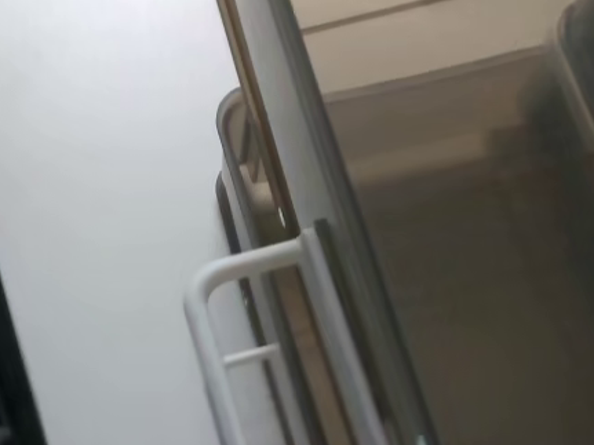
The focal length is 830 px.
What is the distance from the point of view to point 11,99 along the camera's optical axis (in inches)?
17.38

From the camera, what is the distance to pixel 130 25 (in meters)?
0.47

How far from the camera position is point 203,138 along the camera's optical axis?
1.477ft

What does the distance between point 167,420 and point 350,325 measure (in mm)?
228

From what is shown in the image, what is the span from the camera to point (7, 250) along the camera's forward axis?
416mm

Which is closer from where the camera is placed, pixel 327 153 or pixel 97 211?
pixel 327 153

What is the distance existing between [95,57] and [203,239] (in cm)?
11.8

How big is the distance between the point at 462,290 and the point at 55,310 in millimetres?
208

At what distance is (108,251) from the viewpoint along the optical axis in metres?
0.42

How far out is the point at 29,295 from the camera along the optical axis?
16.17 inches

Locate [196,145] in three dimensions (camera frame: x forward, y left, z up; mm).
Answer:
(448, 54, 42)

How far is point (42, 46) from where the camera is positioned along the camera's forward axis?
45.4 cm

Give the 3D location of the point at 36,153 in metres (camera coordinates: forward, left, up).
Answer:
(0.434, 0.135, 0.036)

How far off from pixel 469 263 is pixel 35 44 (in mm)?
261

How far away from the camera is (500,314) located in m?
0.43

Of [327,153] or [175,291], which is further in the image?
[175,291]

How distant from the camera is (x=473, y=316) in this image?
433 millimetres

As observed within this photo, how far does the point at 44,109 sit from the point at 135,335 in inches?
5.17

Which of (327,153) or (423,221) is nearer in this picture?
(327,153)

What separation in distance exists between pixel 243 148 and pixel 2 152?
0.14m

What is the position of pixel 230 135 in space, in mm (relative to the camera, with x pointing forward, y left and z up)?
(365, 29, 38)
